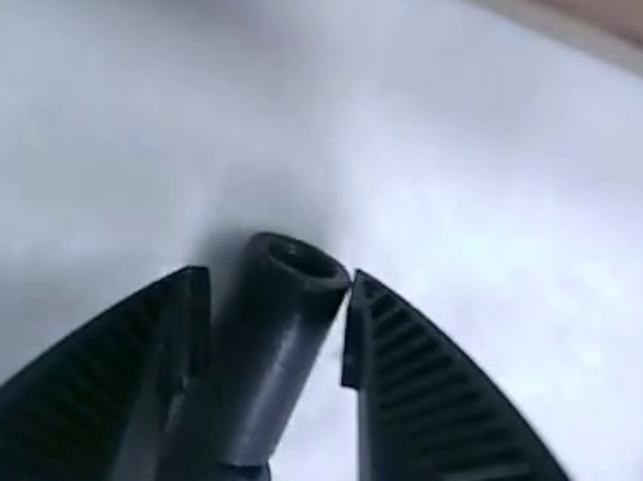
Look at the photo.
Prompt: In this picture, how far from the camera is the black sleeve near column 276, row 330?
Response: The black sleeve near column 276, row 330 sits about 121 mm away.

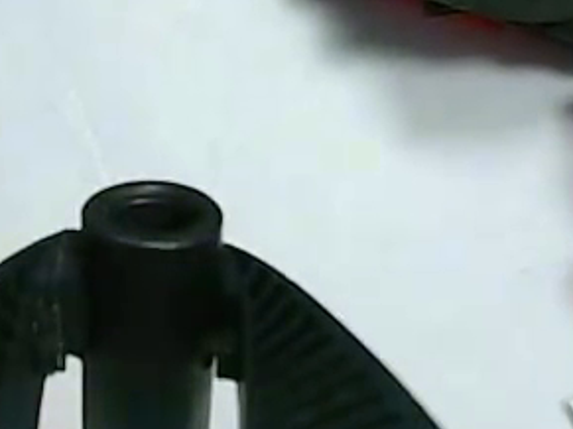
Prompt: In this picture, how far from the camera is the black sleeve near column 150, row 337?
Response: The black sleeve near column 150, row 337 sits about 130 mm away.

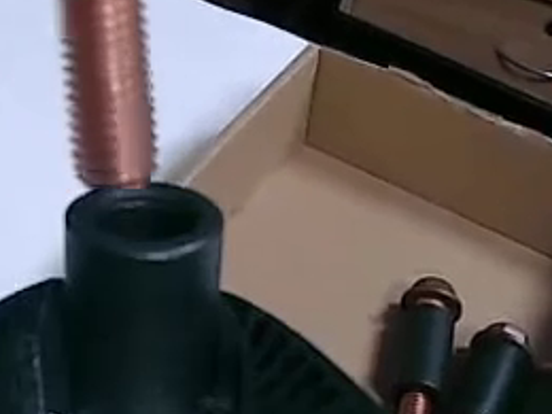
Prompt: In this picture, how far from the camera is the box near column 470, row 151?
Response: The box near column 470, row 151 sits about 391 mm away.

